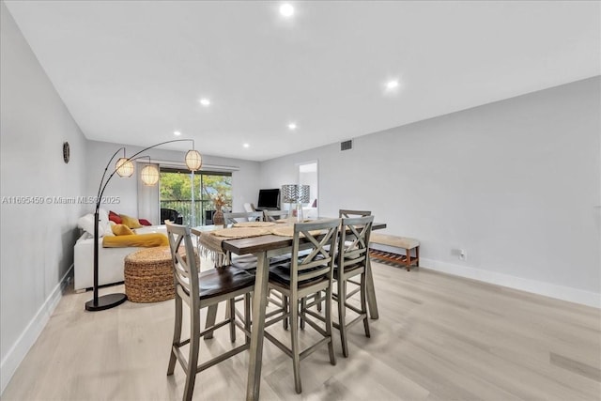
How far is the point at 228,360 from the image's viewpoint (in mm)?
1693

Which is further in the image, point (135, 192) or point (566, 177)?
point (135, 192)

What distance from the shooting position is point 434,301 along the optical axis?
2.59 meters

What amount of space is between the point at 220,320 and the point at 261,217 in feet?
3.71

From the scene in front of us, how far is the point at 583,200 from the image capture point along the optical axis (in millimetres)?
2516

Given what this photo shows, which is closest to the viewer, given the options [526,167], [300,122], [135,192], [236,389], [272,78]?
[236,389]

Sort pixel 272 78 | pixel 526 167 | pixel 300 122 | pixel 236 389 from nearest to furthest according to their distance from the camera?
pixel 236 389, pixel 272 78, pixel 526 167, pixel 300 122

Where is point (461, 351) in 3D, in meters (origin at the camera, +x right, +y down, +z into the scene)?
(1.23, 1.15, 1.77)

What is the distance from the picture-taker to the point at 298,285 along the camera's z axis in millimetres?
1492

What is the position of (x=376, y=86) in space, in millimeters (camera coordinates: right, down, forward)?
(841, -1265, 2588)

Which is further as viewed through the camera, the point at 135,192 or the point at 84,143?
the point at 135,192

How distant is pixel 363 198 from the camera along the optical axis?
4637mm

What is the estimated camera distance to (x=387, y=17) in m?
1.59

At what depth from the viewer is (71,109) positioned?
318 centimetres

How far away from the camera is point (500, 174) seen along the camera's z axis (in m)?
3.04

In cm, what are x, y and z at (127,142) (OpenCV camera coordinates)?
(-373, -125, 500)

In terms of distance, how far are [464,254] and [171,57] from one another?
424 cm

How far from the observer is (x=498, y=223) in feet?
10.0

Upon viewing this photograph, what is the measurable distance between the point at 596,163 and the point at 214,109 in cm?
444

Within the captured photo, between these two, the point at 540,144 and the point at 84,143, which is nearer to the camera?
the point at 540,144

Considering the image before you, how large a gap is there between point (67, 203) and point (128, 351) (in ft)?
8.35

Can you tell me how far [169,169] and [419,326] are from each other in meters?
6.37

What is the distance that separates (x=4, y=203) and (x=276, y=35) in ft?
7.05
